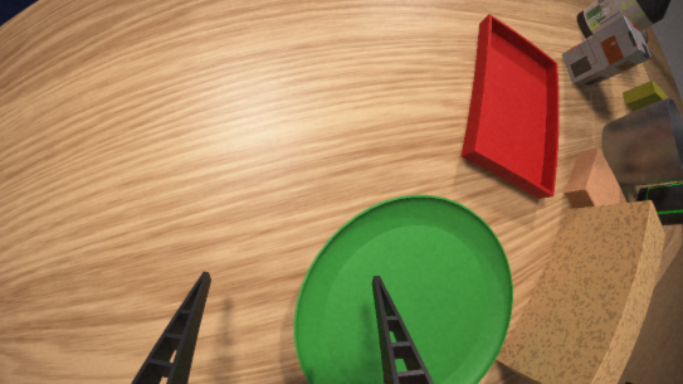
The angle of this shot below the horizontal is 76 degrees.
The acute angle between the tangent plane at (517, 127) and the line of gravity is 90 degrees.
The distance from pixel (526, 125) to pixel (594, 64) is 12.9 centimetres.
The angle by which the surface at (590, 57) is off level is 90 degrees.
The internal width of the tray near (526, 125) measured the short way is 8.2 centimetres.
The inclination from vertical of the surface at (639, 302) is 90 degrees.
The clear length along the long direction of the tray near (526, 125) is 13.3 centimetres.
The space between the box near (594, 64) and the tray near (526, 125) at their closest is 4.6 centimetres.
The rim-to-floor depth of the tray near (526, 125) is 1.5 centimetres.
